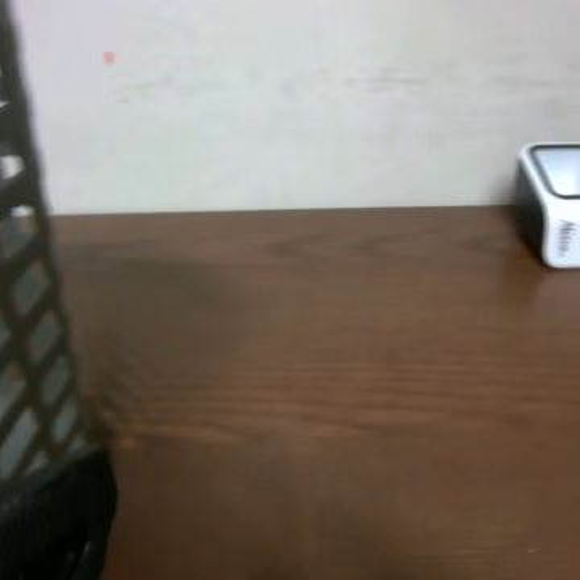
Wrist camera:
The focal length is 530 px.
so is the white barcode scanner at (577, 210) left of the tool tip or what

nope

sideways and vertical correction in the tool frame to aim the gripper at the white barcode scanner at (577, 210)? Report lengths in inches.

right: 7.6 in, down: 2.8 in

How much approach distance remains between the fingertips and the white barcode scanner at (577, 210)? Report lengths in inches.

15.2 in

